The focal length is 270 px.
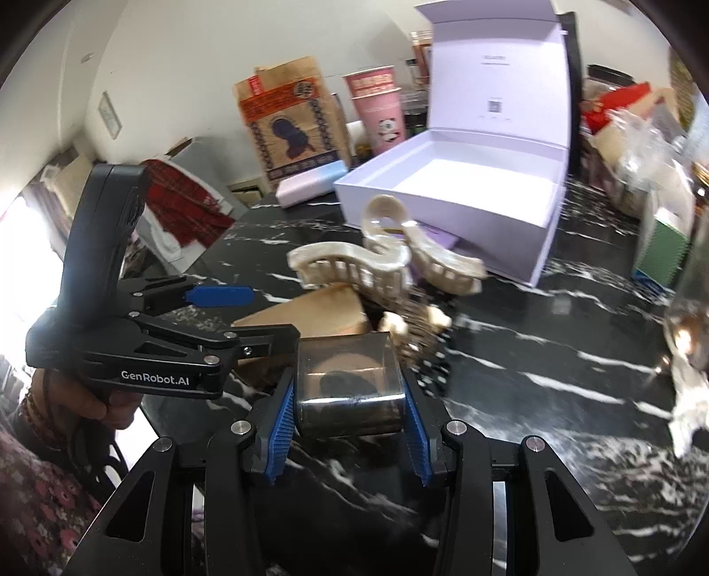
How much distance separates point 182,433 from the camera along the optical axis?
0.627 feet

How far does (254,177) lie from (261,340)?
1077 mm

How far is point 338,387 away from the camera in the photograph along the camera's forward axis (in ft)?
0.33

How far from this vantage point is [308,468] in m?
0.15

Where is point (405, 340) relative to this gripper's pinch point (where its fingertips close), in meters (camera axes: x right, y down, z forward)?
(0.029, -0.016, 0.017)

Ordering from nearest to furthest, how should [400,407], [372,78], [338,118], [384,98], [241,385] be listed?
[400,407] < [241,385] < [372,78] < [384,98] < [338,118]

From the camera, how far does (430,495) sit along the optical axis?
0.394ft

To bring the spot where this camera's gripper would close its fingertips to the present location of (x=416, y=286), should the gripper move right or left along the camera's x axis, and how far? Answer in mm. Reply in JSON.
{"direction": "right", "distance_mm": 43}

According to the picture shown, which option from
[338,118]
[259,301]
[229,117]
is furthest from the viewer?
[229,117]

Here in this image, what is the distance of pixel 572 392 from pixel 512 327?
6.8 cm

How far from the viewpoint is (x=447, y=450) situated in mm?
67

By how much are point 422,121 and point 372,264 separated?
0.41m

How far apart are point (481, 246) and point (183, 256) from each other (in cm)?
93.9

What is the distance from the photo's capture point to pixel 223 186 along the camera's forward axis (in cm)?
95.2

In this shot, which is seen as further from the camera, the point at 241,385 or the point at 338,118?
the point at 338,118

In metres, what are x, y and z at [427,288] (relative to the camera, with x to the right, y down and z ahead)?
(0.053, -0.010, 0.182)

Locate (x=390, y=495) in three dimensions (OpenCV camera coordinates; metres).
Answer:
(0.023, 0.110, 0.127)

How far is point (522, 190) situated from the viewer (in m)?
0.28

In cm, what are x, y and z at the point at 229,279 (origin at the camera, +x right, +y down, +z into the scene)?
(-15.5, -3.0, 32.8)

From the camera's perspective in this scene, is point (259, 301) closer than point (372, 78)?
Yes

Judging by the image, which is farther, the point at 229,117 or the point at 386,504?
the point at 229,117

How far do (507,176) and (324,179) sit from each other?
273 mm

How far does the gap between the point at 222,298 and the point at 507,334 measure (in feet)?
0.72

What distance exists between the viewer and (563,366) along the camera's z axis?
0.458ft

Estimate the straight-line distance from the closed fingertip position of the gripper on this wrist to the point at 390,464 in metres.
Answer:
0.07

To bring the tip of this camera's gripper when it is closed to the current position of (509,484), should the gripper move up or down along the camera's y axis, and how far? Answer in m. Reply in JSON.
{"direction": "down", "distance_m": 0.019}

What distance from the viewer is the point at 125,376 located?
0.09 m
